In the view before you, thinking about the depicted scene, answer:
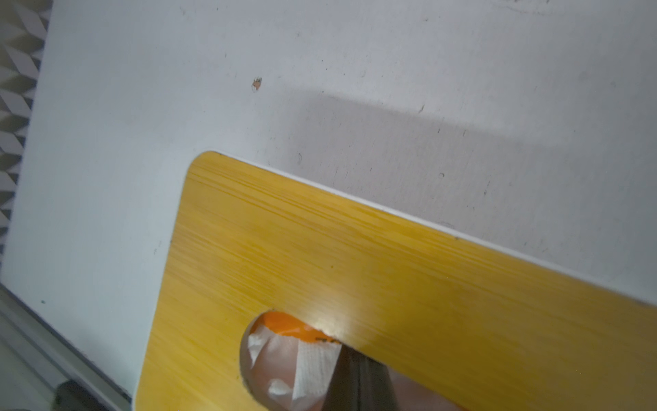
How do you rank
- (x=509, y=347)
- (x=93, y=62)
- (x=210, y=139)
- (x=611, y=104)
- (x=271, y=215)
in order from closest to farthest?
(x=509, y=347)
(x=271, y=215)
(x=611, y=104)
(x=210, y=139)
(x=93, y=62)

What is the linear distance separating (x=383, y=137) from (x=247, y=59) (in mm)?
139

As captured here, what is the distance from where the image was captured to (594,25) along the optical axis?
0.449 ft

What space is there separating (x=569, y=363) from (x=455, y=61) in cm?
16.5

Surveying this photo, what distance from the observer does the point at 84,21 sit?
25.8 cm

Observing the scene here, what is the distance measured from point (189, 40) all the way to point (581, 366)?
1.081 feet

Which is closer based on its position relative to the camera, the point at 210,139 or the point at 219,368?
the point at 219,368

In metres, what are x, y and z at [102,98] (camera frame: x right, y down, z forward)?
(-0.262, -0.117, 0.249)

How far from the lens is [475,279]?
73 millimetres

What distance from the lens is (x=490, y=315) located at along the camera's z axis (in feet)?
0.235

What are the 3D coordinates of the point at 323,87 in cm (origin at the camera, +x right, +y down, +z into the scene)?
(-1.6, -9.4, 18.2)

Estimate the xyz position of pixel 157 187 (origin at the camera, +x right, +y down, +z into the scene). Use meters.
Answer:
(-0.186, -0.025, 0.230)

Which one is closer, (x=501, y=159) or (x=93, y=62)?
(x=501, y=159)

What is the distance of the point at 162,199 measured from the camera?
0.228 m

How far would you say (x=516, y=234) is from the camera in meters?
0.149

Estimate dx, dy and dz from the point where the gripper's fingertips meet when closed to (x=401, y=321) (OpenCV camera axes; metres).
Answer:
(0.019, -0.017, -0.017)

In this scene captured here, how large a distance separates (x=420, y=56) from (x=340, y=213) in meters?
0.142

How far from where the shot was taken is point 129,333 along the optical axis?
0.803 ft

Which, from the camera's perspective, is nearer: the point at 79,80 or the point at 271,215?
the point at 271,215

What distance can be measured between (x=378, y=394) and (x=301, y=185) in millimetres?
66

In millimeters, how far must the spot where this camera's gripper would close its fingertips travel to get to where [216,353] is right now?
54

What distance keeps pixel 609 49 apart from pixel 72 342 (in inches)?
21.29

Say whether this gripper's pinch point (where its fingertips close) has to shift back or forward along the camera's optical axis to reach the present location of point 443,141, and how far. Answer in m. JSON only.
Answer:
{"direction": "forward", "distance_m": 0.064}

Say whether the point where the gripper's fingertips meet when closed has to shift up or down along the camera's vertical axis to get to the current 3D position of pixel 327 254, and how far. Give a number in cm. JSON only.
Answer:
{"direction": "up", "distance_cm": 3.7}

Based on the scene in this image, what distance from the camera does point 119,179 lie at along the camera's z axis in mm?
243

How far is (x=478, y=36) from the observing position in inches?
6.03

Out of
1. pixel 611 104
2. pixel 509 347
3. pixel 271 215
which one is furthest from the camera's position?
pixel 611 104
